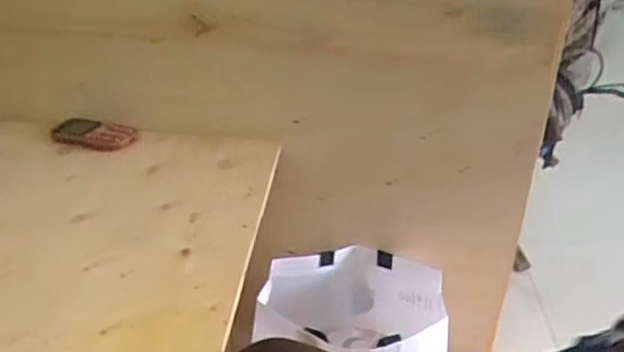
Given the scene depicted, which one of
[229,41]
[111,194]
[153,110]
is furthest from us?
[153,110]

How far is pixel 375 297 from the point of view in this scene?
3.646 ft

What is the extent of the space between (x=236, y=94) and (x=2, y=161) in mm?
472

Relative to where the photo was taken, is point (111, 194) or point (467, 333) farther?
point (467, 333)

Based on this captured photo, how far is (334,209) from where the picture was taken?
3.799 ft

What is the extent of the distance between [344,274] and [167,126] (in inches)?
20.37

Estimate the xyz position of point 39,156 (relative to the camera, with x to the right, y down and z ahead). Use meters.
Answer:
(-0.431, -0.031, 0.960)

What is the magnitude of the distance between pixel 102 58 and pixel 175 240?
575mm

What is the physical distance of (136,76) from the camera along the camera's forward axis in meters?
1.191

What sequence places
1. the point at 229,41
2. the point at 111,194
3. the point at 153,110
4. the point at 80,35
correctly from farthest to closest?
1. the point at 153,110
2. the point at 80,35
3. the point at 229,41
4. the point at 111,194

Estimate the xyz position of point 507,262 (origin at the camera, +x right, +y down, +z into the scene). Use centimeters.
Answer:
(36.0, 16.0, 112.4)

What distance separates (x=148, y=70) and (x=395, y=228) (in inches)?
22.09

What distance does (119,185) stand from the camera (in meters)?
0.860

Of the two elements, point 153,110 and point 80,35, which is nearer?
point 80,35

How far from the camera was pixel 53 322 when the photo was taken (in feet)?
1.974

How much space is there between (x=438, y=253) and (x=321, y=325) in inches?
10.30

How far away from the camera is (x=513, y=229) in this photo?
1082 mm

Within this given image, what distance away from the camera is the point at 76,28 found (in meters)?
1.129

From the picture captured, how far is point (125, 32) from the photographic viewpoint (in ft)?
3.627

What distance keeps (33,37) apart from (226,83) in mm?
391

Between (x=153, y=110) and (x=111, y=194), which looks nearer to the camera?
(x=111, y=194)

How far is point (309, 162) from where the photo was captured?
1.059 meters

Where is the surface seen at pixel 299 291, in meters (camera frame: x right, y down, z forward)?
(-0.023, 0.209, 1.104)
